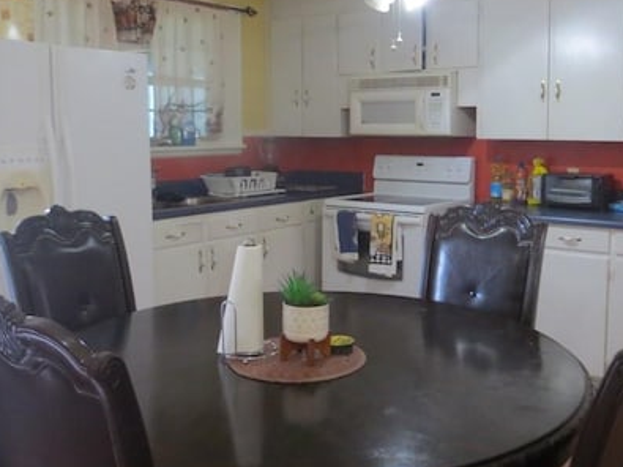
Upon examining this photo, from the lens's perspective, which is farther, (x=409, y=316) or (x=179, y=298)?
(x=179, y=298)

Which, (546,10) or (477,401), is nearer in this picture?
(477,401)

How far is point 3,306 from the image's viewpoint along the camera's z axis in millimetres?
1202

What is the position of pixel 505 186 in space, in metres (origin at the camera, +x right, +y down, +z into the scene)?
(1.14, -0.27, 4.14)

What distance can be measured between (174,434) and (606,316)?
2.66 metres

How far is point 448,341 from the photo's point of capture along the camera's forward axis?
191 cm

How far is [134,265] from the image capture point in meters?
3.36

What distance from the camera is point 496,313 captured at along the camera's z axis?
2.33 meters

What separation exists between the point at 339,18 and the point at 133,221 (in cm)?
199

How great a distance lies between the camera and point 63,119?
3019 mm

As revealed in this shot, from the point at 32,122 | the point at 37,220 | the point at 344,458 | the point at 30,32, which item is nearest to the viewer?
the point at 344,458

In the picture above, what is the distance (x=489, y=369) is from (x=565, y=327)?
2076mm

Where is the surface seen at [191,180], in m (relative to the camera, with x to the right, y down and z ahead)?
(-0.73, -0.33, 4.43)

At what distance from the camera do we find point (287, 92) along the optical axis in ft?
15.6

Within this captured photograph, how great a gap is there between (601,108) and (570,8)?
1.82 ft

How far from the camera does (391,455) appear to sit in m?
1.29

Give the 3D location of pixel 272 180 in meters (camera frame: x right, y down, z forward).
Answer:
(-0.24, -0.33, 4.48)

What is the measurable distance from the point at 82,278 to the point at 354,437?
4.38ft

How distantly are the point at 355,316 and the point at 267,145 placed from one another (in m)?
3.02

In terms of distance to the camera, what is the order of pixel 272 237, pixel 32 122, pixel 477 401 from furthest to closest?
pixel 272 237 → pixel 32 122 → pixel 477 401

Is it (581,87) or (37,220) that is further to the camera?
(581,87)

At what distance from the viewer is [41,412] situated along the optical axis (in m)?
1.20

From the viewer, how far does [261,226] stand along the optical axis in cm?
412
